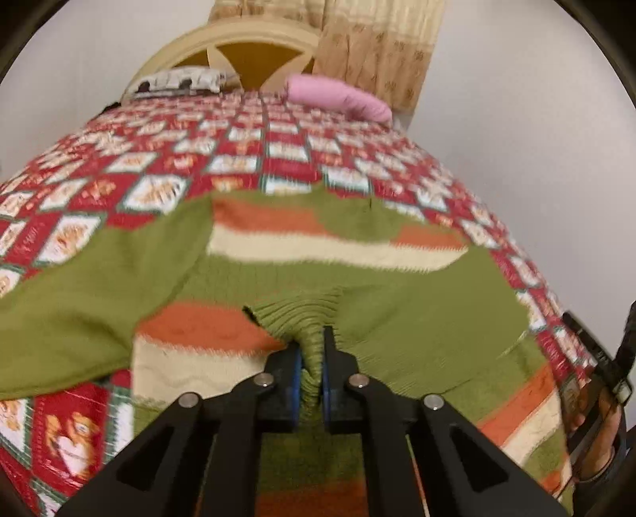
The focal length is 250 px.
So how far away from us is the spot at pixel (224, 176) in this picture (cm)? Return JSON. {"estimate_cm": 31.6}
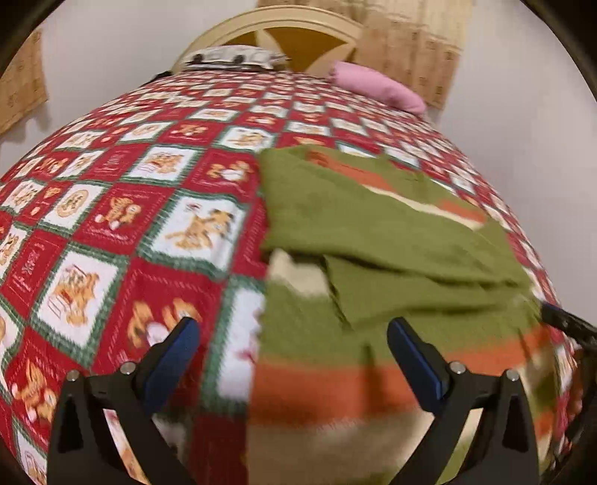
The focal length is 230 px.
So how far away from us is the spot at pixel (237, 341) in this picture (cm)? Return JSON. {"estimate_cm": 13.2}
